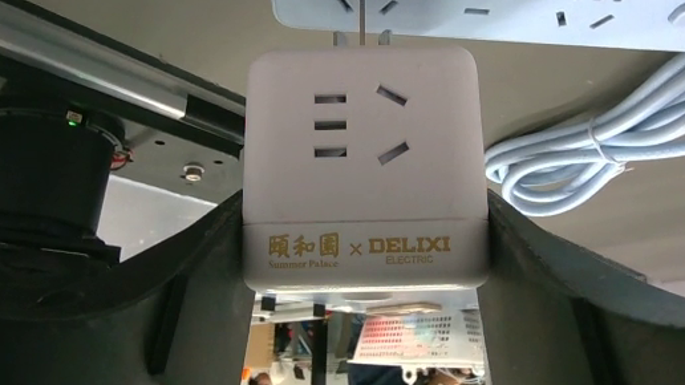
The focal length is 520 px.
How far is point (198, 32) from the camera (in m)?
0.222
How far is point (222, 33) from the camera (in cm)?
22.3
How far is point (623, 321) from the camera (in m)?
0.056
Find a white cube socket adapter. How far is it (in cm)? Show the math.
Location: (365, 182)
Edge pixels: (360, 48), (366, 290)
Size in pixels = √((366 - 360)² + (290 - 48)²) = 242 px
True size ≈ 5.6 cm
Distance = focal length · true size / size in pixels = 520 · 5.6 / 242 = 12.0 cm
